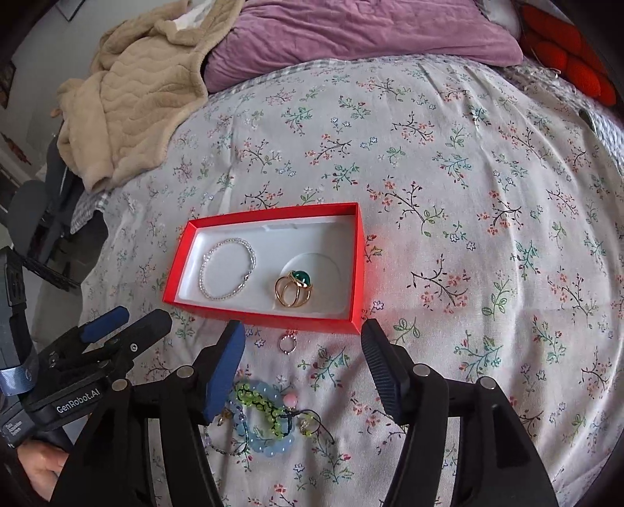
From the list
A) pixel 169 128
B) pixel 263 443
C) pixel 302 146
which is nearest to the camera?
pixel 263 443

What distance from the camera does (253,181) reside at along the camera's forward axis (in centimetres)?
30.6

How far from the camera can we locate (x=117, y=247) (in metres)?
0.417

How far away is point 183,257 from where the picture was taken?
230 mm

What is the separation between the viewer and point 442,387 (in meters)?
0.062

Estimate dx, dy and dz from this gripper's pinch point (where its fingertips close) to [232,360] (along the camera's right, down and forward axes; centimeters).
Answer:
(-3.2, 0.5, -3.7)

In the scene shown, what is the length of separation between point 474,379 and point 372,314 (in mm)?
106

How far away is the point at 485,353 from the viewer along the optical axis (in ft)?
0.462

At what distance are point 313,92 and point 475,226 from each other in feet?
0.982

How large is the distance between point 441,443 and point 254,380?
0.188m

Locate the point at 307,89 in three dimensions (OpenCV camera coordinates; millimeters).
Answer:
(3, -278, 311)

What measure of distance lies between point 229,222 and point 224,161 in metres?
0.173

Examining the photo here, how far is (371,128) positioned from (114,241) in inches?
22.69

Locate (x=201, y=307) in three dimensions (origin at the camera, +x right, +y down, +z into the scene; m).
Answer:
(-0.088, 0.038, 0.187)

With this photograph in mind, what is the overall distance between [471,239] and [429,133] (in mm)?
149

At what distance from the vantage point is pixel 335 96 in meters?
0.287

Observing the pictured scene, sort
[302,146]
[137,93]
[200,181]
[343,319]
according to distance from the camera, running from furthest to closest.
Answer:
[137,93] > [200,181] > [302,146] > [343,319]

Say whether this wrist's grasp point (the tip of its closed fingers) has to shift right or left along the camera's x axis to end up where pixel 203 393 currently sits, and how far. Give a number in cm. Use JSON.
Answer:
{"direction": "left", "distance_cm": 3.5}

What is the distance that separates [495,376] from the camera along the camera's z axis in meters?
0.130

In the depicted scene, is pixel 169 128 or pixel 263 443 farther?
pixel 169 128

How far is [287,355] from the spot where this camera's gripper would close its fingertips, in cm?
8.4

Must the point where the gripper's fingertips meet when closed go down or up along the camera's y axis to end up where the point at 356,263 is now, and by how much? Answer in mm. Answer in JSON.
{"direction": "up", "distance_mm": 36}

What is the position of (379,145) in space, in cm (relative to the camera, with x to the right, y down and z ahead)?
(9.2, -14.4, 25.9)

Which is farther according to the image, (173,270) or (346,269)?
(173,270)

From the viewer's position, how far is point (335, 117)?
0.285 metres

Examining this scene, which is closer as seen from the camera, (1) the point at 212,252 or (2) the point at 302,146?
(1) the point at 212,252

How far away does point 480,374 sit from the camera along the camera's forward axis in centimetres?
13.6
